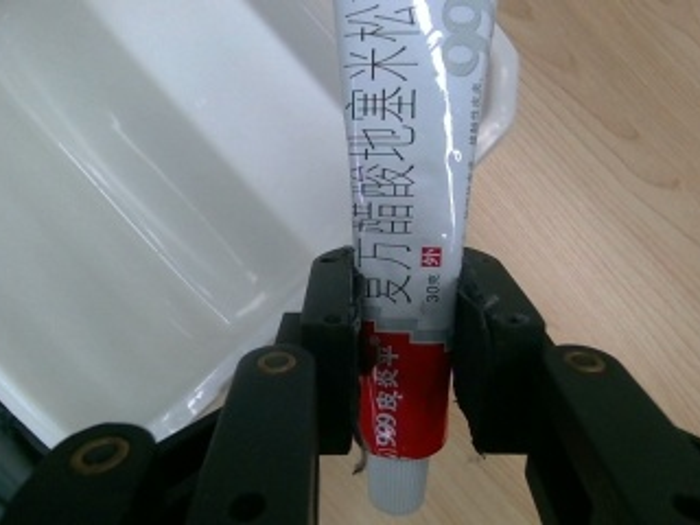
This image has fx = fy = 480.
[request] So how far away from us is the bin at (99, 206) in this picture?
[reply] around 26.9 cm
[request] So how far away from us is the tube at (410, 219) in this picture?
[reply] around 8.9 cm
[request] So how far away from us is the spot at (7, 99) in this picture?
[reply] around 26.6 cm
